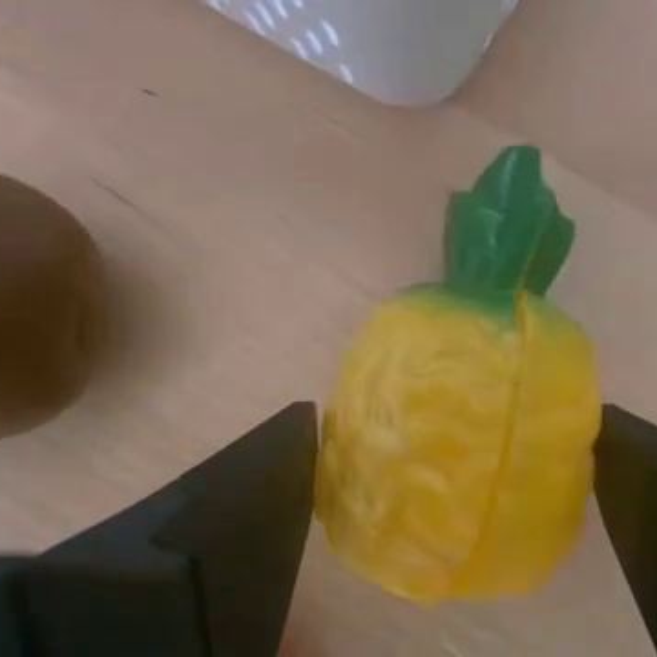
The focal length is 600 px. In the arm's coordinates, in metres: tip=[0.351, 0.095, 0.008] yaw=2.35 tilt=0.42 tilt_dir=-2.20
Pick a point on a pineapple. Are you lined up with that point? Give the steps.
Pineapple: pixel (457, 458)
Where the gripper would land: (466, 426)
Offset right in the image: about -0.002 m
Offset up in the image: about -0.004 m
Image right, in the arm's axes = (cos(yaw), sin(yaw)) = (cos(2.35), sin(2.35)) = (-0.703, 0.711)
Image up, in the arm's axes = (-sin(yaw), cos(yaw)) = (-0.711, -0.703)
Move = offset right * image right + offset up * image up = -0.002 * (-0.703, 0.711) + (-0.004) * (-0.711, -0.703) = (0.004, 0.001) m
Target = tip + move = (0.351, 0.095) + (0.004, 0.001) = (0.355, 0.096) m
Length of the move = sqrt(0.004^2 + 0.001^2) = 0.004 m
Lined up (within 0.02 m)? 0.004 < 0.02, so yes
